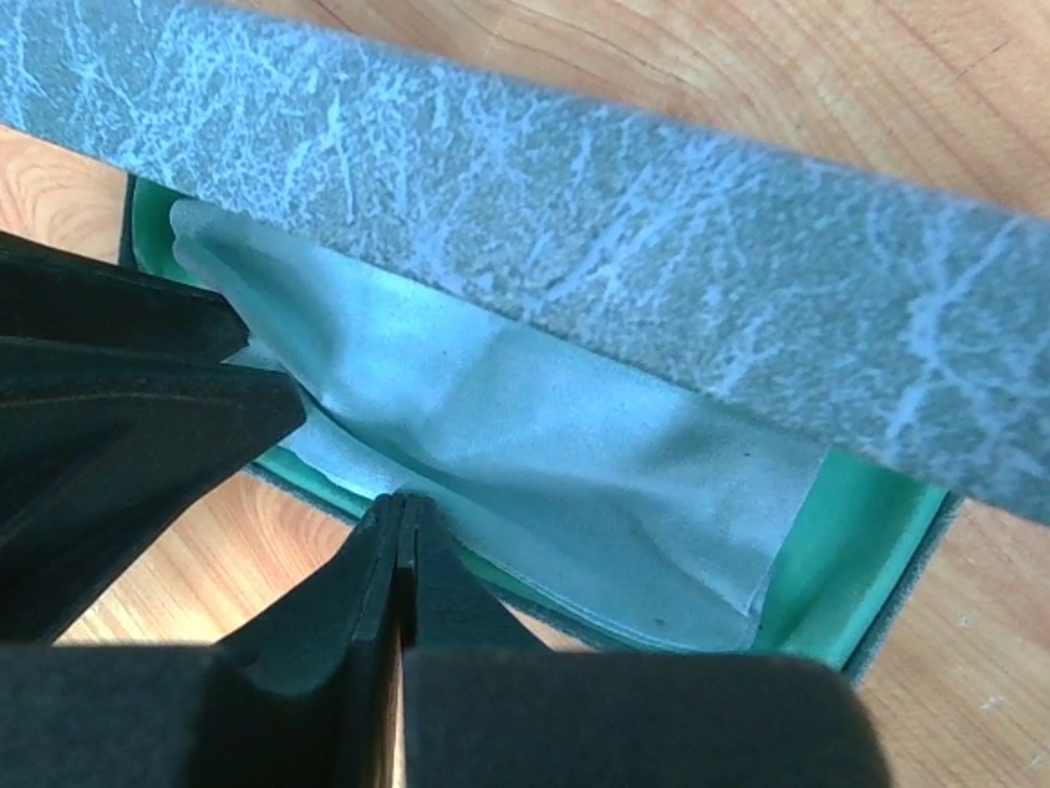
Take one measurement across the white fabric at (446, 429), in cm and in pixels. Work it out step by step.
Physical size ≈ 11.3 cm
Endpoints: (249, 349), (771, 561)
Size in pixels = √((771 − 249)² + (561 − 349)²) = 563 px
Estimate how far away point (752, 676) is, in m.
0.033
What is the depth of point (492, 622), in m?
0.085
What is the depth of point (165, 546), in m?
0.206
